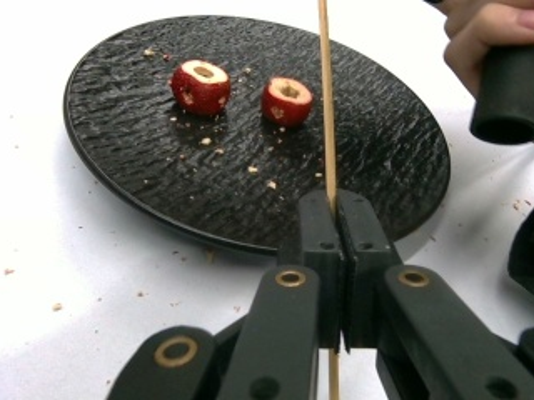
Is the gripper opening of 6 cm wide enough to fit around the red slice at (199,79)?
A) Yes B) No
A
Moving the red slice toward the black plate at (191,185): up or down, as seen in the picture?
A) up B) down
B
